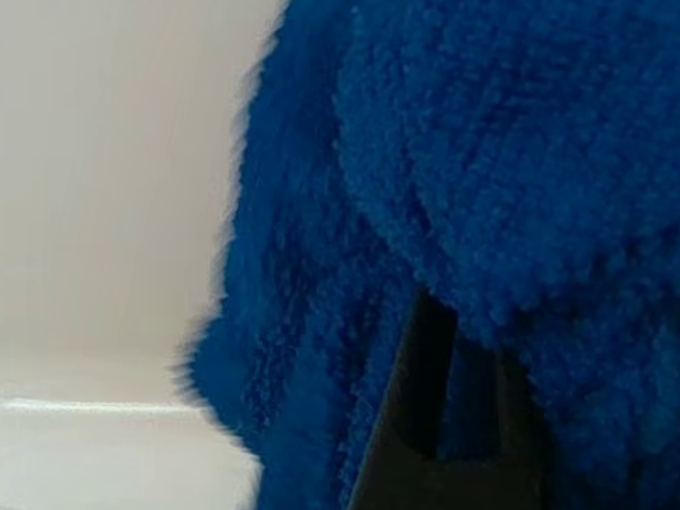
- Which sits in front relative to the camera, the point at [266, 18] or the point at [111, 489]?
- The point at [266, 18]
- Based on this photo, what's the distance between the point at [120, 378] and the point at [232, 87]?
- 92 millimeters
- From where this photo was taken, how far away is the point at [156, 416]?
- 226 millimeters
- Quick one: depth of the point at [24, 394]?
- 232 millimeters
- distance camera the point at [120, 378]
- 227 millimeters
